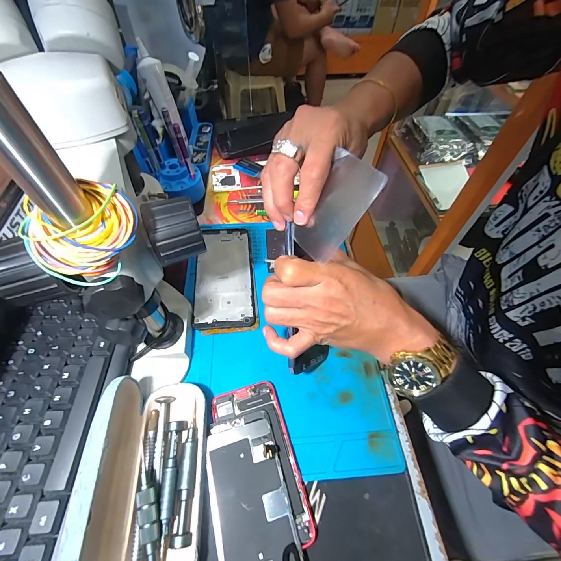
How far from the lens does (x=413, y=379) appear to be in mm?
242

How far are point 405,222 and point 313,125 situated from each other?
90.4cm

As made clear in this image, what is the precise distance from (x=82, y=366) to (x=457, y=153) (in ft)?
2.904

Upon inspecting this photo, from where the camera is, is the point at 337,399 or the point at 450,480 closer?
the point at 337,399

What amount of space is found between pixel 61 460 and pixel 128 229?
194mm

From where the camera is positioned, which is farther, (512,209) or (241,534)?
(512,209)

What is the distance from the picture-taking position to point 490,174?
51.3cm

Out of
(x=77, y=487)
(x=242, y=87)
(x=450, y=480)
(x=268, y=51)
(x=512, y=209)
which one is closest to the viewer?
(x=77, y=487)

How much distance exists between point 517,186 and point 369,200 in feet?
0.602

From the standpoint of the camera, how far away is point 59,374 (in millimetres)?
260

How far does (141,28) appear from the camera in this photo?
54.4 cm

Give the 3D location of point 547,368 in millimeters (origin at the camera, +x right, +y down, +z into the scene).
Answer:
(250, 83, 266)

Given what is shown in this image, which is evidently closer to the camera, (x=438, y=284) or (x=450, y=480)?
(x=450, y=480)

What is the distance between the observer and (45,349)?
0.892 ft

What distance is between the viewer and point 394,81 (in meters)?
0.309

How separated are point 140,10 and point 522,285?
0.750 m

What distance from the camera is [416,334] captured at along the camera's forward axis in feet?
0.808

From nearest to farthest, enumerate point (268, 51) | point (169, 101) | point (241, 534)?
1. point (241, 534)
2. point (169, 101)
3. point (268, 51)

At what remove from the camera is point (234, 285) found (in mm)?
373

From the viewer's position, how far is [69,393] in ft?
0.824

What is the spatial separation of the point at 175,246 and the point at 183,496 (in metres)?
0.208

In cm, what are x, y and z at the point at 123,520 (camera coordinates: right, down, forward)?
(-12.7, 19.3, 22.8)

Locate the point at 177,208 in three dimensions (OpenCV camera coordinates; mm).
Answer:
(-80, -56, 221)
